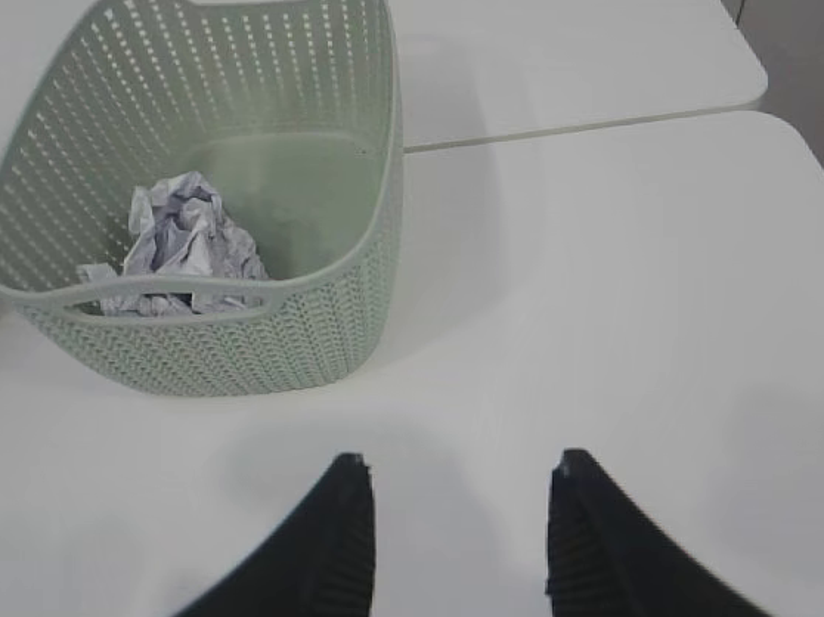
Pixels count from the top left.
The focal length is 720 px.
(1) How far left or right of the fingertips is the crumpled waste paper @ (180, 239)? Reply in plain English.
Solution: That's 12.1 centimeters to the left.
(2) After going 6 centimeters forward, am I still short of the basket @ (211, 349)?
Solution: Yes
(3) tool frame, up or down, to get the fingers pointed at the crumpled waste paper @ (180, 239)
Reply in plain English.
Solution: Move down.
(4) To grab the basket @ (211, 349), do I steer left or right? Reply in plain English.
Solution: It's left for the basket @ (211, 349).
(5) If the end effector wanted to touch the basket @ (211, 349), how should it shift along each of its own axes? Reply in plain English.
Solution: Move the gripper 9.0 centimeters to the left, 5.0 centimeters down and 14.8 centimeters forward.
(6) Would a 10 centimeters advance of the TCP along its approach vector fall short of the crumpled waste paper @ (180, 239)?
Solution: Yes
